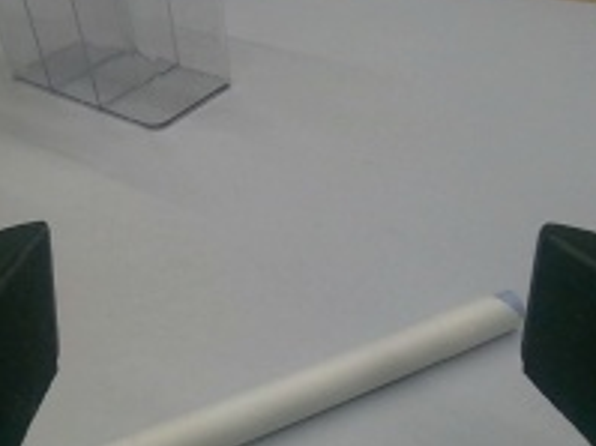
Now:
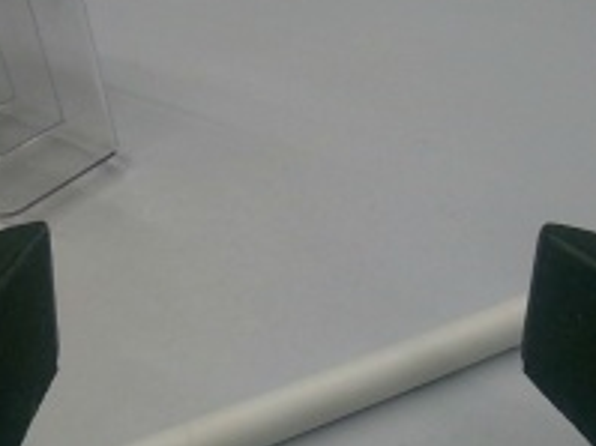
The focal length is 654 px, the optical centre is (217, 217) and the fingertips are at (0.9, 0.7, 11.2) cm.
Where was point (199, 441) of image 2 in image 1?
out of view
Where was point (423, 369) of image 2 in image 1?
[380, 373]
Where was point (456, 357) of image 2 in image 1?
[407, 362]
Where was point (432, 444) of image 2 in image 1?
out of view
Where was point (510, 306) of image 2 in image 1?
[469, 310]
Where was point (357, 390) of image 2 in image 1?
[306, 398]
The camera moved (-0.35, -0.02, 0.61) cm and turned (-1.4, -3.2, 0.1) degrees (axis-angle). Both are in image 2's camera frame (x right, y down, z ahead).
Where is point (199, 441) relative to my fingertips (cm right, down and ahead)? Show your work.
In image 1: out of view, so can't triangulate
Depth by eye ≈ 15.6 cm
Right of the camera = (x - centre x) · depth / focal length = (199 - 217) · 15.6 / 654 = -0.4 cm
Down from the camera = (y - centre y) · depth / focal length = (441 - 217) · 15.6 / 654 = 5.3 cm
Offset = (right, down, depth) - fingertips = (-0.4, 5.3, 15.6) - (0.9, 0.7, 11.2) = (-1.3, 4.6, 4.4) cm
Between the fingers? no
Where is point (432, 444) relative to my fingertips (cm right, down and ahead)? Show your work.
In image 1: out of view, so can't triangulate
Depth by eye ≈ 15.9 cm
Right of the camera = (x - centre x) · depth / focal length = (432 - 217) · 15.9 / 654 = 5.2 cm
Down from the camera = (y - centre y) · depth / focal length = (444 - 217) · 15.9 / 654 = 5.5 cm
Offset = (right, down, depth) - fingertips = (5.2, 5.5, 15.9) - (0.9, 0.7, 11.2) = (4.3, 4.8, 4.7) cm
Between the fingers? no
